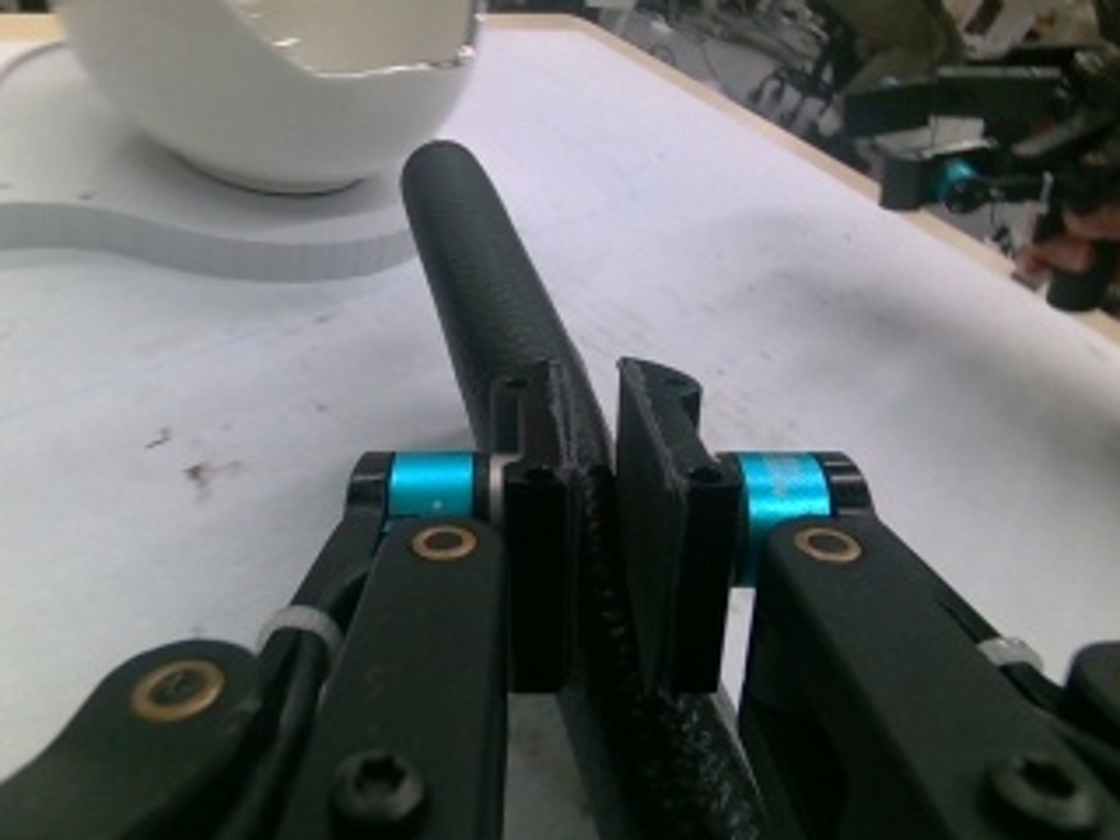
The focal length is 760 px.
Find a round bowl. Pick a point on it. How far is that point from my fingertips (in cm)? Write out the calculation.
Where the fingertips would meet: pixel (586, 470), depth ≈ 11.4 cm
Round bowl: pixel (292, 92), depth ≈ 21.9 cm
Forward = object depth − fingertip depth = 21.9 − 11.4 = 10.5 cm
Right of the fingertips ≈ -7.6 cm
Down from the fingertips ≈ -10.2 cm
Total distance = √(forward² + right² + down²) = √(10.5² + (-7.6)² + (-10.2)²) = 16.5 cm
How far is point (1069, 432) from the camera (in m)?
0.354
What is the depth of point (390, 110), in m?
0.240
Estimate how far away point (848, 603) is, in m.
0.065
